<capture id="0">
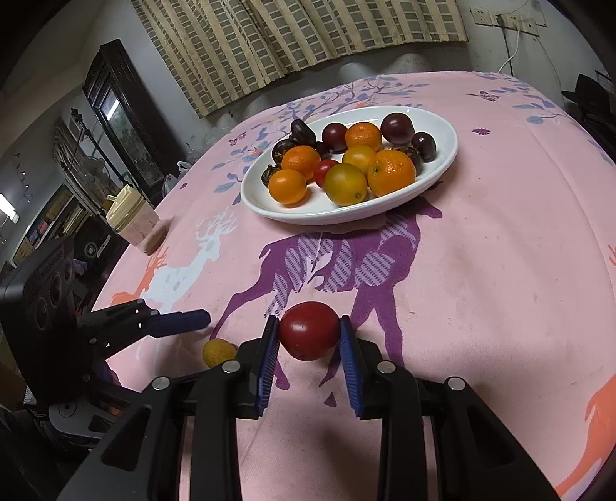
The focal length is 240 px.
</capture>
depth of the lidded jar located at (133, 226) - 32.2 cm
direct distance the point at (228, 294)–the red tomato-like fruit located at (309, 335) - 13.1 cm
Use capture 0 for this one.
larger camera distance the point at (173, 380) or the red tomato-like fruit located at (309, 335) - the red tomato-like fruit located at (309, 335)
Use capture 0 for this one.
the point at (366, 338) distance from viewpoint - 13.9 cm
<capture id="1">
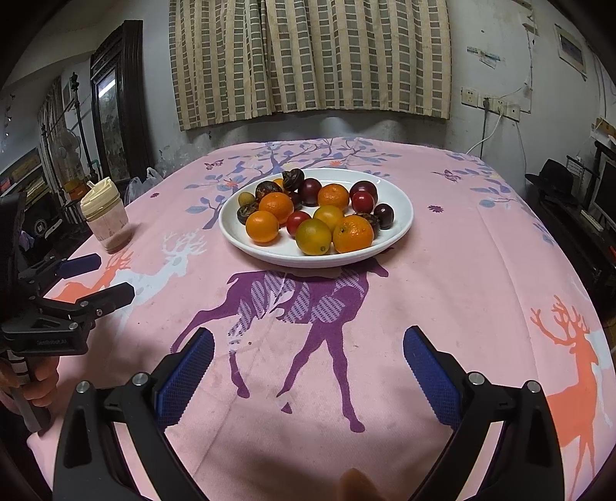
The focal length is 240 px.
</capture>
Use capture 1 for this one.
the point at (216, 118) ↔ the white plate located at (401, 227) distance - 123.5 cm
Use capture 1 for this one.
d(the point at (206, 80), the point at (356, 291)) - 133.0 cm
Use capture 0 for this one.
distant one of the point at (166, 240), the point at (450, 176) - the point at (166, 240)
